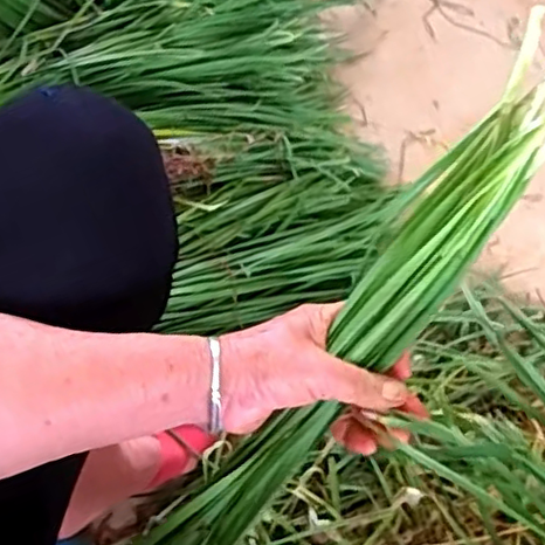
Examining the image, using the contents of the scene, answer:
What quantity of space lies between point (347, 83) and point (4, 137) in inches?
29.25

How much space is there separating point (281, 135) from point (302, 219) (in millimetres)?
118

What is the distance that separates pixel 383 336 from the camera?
0.451 m

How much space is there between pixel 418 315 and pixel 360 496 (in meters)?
0.365

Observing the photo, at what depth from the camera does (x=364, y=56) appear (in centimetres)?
113.0

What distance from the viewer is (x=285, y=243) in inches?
35.45

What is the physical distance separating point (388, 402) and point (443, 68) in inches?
31.31

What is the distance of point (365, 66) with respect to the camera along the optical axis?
3.686 feet

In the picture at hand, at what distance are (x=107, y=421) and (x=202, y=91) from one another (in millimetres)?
669

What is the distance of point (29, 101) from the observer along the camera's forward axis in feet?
1.483

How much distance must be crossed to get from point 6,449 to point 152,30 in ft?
2.422

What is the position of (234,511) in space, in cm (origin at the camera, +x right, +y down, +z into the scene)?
(-2.5, 15.2, 45.3)

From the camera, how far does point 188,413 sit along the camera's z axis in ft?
1.393

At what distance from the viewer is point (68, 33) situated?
37.96 inches

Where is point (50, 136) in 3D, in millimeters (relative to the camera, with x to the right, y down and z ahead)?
(-143, -87, 451)

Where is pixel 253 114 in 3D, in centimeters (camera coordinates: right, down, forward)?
(-2.9, -21.5, 98.5)

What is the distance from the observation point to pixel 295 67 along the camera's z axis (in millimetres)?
1048

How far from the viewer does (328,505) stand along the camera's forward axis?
2.492 ft
